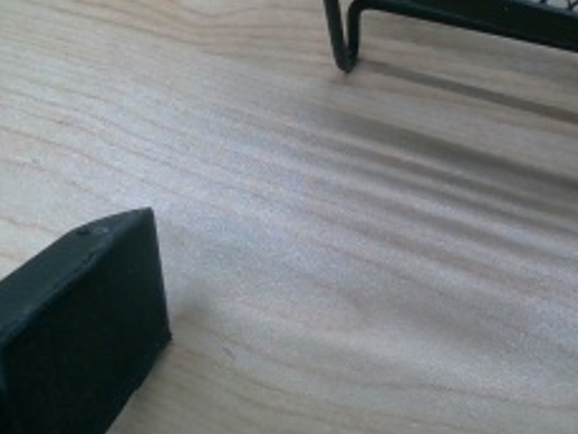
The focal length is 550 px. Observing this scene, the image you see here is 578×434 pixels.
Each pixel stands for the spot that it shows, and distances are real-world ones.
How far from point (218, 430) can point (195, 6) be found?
95 millimetres

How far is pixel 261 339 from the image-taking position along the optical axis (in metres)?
0.099

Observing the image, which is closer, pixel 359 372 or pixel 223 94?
pixel 359 372

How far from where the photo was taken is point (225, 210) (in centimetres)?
11.0

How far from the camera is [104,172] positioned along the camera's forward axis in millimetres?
118

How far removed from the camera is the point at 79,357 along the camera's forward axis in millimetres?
71

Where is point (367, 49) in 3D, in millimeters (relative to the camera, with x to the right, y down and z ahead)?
(18, -38, 122)

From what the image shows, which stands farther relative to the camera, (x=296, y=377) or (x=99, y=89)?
(x=99, y=89)

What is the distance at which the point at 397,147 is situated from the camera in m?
0.110

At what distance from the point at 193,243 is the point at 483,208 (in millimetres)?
56

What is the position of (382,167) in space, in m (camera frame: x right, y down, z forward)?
(0.019, -0.010, 0.109)

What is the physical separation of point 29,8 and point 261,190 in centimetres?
7.8

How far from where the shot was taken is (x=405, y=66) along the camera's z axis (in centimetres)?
11.8

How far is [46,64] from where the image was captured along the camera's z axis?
133mm

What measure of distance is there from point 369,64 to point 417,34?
0.014 meters

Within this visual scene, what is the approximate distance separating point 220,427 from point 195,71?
0.245 ft

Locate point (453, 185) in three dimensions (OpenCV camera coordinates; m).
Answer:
(0.033, -0.006, 0.105)

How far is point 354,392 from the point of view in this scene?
92 mm

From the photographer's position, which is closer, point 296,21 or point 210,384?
point 210,384

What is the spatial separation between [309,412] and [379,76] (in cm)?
7.0

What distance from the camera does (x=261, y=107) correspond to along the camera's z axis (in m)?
0.119
